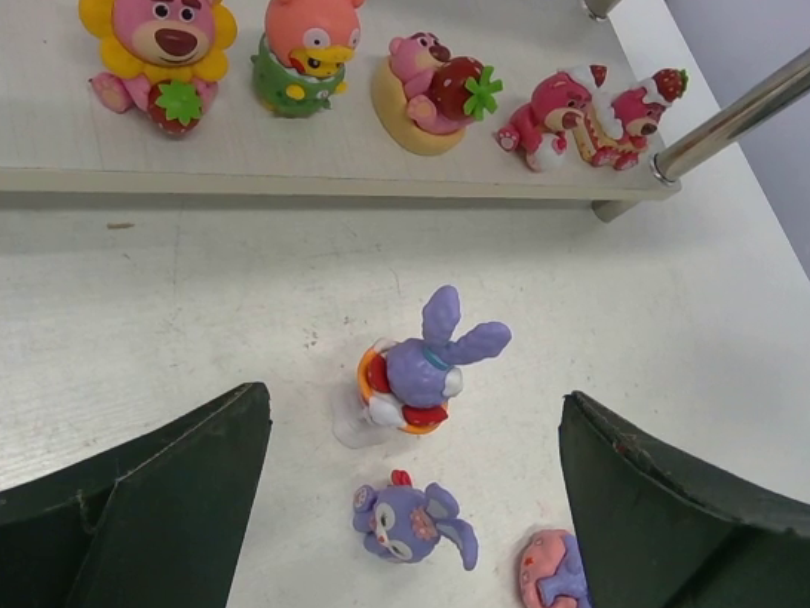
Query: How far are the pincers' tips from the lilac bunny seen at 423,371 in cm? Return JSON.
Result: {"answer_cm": 11.5}
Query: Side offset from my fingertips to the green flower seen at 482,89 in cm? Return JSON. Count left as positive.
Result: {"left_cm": -2.7}
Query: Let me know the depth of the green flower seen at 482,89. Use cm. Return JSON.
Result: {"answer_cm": 28.6}
